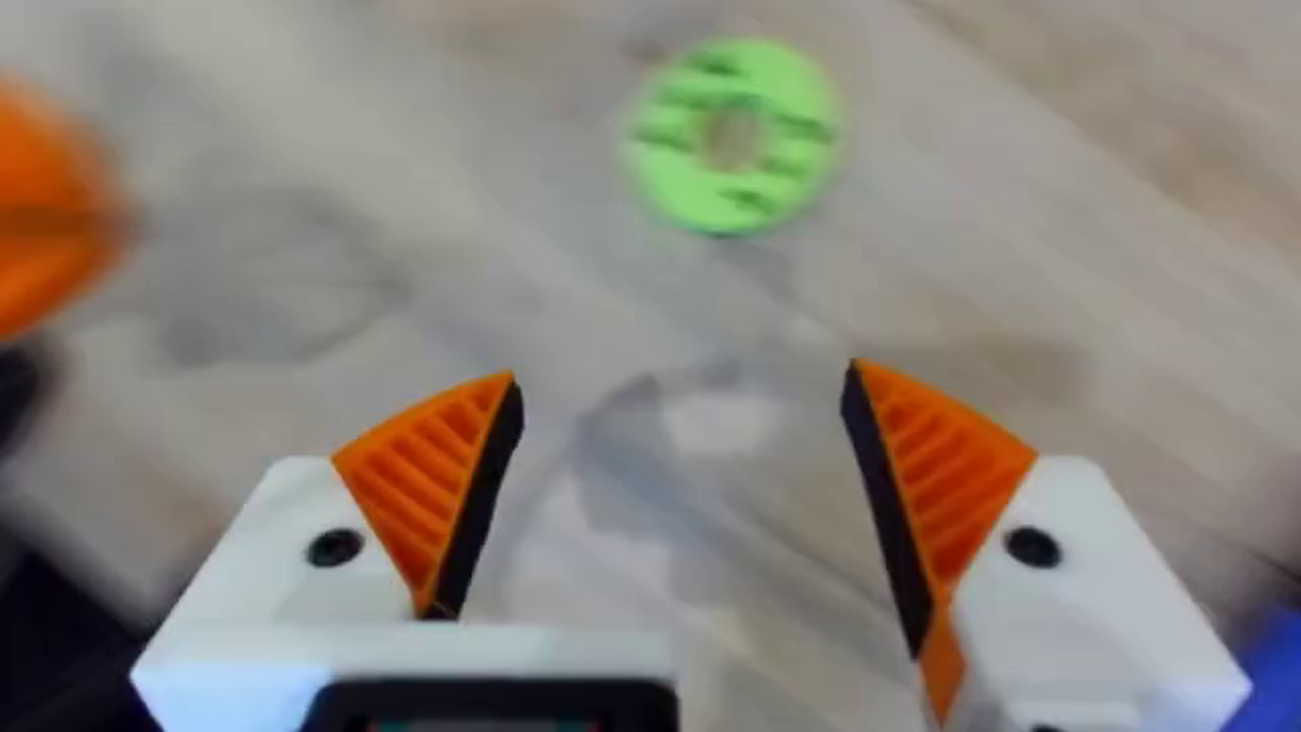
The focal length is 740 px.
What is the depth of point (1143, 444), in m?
0.338
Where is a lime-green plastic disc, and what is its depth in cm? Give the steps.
Position in the image: (742, 72)
Edges: (689, 227), (780, 45)
Size in pixels = sqrt((780 - 689)^2 + (227 - 45)^2) = 203 px
True size ≈ 9.1 cm
Distance from the camera = focal length * true size / size in pixels = 740 * 9.1 / 203 = 33.2 cm
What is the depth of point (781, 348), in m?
0.352
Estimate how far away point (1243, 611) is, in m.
0.336
